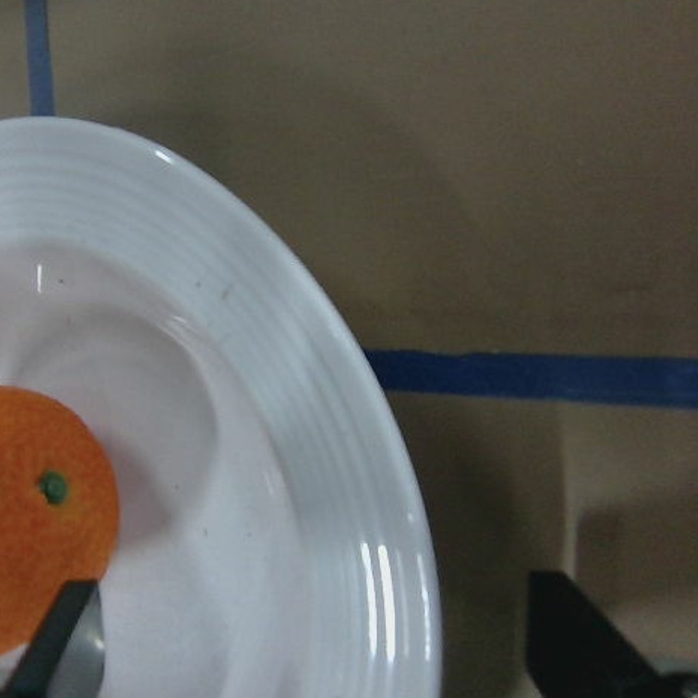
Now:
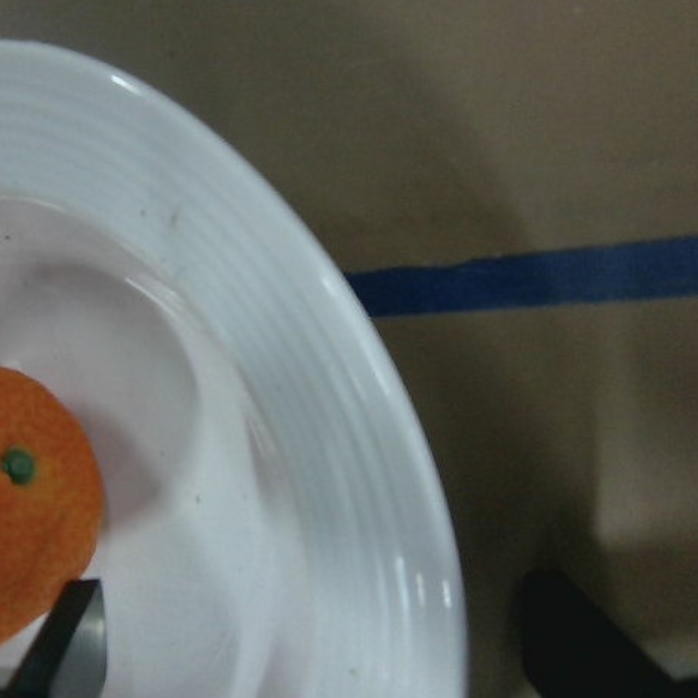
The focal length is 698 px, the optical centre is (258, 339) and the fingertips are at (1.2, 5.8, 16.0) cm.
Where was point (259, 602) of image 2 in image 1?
[253, 631]
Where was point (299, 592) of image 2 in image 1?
[293, 625]
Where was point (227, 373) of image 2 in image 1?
[248, 424]
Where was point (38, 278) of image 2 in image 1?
[81, 318]
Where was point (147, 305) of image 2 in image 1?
[181, 355]
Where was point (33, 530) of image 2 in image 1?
[62, 546]
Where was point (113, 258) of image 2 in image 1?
[158, 312]
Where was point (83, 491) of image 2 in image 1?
[105, 515]
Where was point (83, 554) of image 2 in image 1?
[99, 572]
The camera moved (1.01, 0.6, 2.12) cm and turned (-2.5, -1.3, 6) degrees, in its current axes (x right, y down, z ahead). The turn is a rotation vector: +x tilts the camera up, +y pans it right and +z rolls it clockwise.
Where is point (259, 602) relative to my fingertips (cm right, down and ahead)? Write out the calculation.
Match in image 1: (253, 631)
Lens distortion: small
Without the rotation = (253, 631) rotated by (2.5, 1.3, -6) degrees = (297, 594)
Parallax in x = 297 - 259 = 38 px
Pixels from centre = 297 - 258 = 39 px
Depth = (focal length × move right - pixels from centre × move ahead) / parallax = (698 × 1.01 - 39 × 2.12) / 38 = (704.98 - 82.68) / 38 = 622.3 / 38 = 16.4 cm
Right of the camera = (x - centre x) × depth / focal length = (259 - 258) × 16.4 / 698 = 0.0 cm
Down from the camera = (y - centre y) × depth / focal length = (602 - 339) × 16.4 / 698 = 6.2 cm
Offset = (right, down, depth) - fingertips = (0.0, 6.2, 16.4) - (1.2, 5.8, 16.0) = (-1.2, 0.4, 0.4) cm
Would closing now pinch that exact spot? yes
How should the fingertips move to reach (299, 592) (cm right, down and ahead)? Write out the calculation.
Match in image 1: (293, 625)
Lens distortion: small
Without the rotation = (293, 625) rotated by (2.5, 1.3, -6) degrees = (336, 585)
Parallax in x = 336 - 299 = 37 px
Pixels from centre = 336 - 258 = 78 px
Depth = (focal length × move right - pixels from centre × move ahead) / parallax = (698 × 1.01 - 78 × 2.12) / 37 = (704.98 - 165.36) / 37 = 539.62 / 37 = 14.6 cm
Right of the camera = (x - centre x) × depth / focal length = (299 - 258) × 14.6 / 698 = 0.9 cm
Down from the camera = (y - centre y) × depth / focal length = (592 - 339) × 14.6 / 698 = 5.3 cm
Offset = (right, down, depth) - fingertips = (0.9, 5.3, 14.6) - (1.2, 5.8, 16.0) = (-0.3, -0.5, -1.4) cm
Would closing now pinch that exact spot? yes
